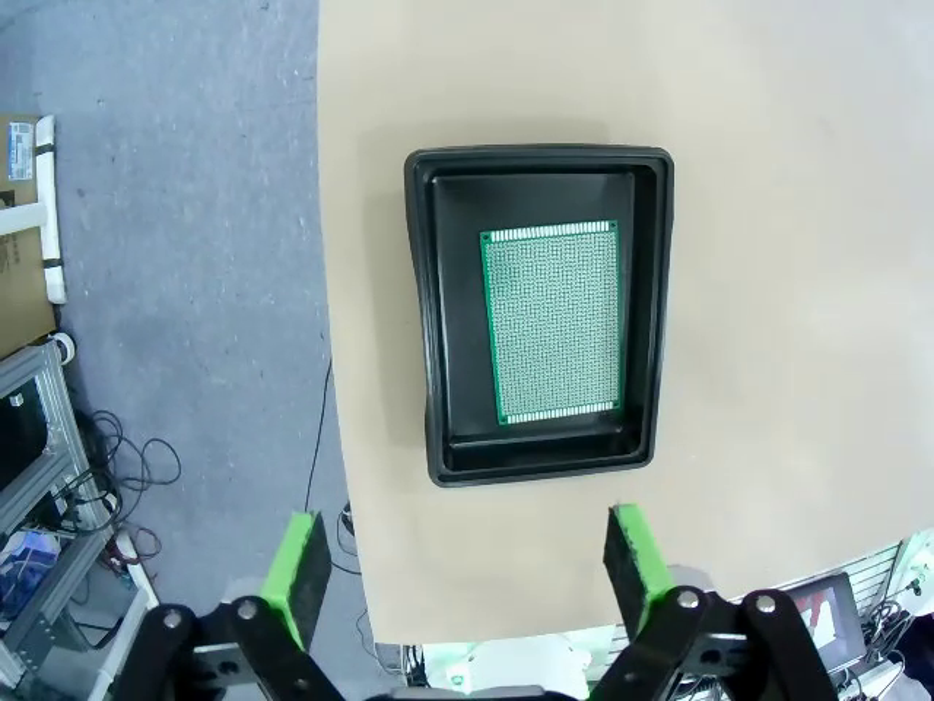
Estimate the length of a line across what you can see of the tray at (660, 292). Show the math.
Real size ≈ 13.3 cm
Edges: (421, 317), (666, 311)
Apparent size = √((666 − 421)² + (317 − 311)²) = 245 px
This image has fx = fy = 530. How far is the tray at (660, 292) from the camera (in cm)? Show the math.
Distance = focal length × real size / apparent size = 530 × 13.3 / 245 = 28.8 cm
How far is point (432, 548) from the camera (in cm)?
35.9
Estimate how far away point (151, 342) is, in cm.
115.8
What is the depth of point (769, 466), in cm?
36.4
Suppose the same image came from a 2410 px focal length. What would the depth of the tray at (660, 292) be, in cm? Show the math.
Distance = focal length × real size / apparent size = 2410 × 13.3 / 245 = 130.8 cm
